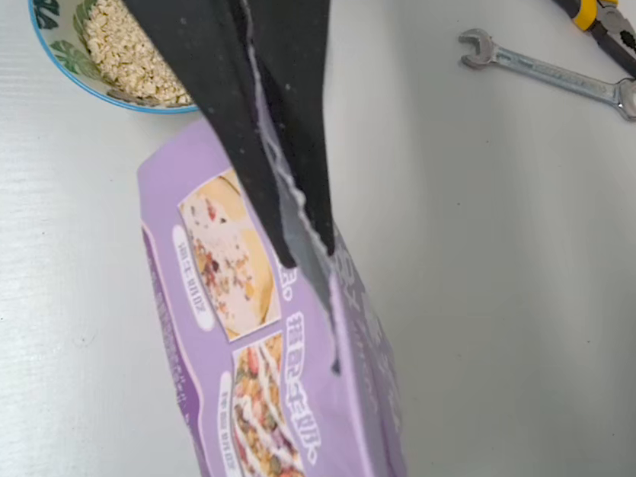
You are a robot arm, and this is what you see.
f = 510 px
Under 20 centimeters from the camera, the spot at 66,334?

No.

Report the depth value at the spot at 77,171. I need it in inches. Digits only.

12.1

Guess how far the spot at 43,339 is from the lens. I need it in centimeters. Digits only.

29.0

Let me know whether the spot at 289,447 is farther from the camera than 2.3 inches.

Yes.

